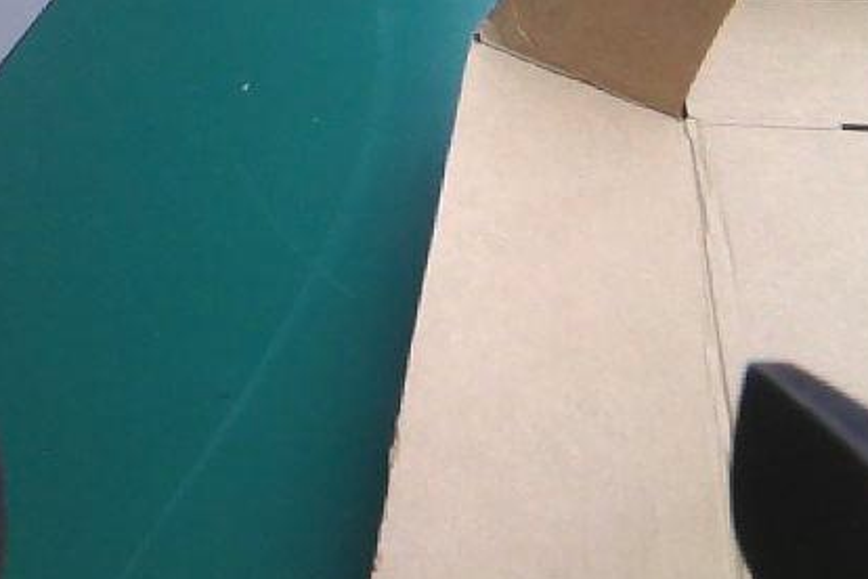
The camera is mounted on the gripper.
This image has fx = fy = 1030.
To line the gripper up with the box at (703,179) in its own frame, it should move 5 inches to the right and 3 inches down.
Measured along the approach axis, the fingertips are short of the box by 11 inches.
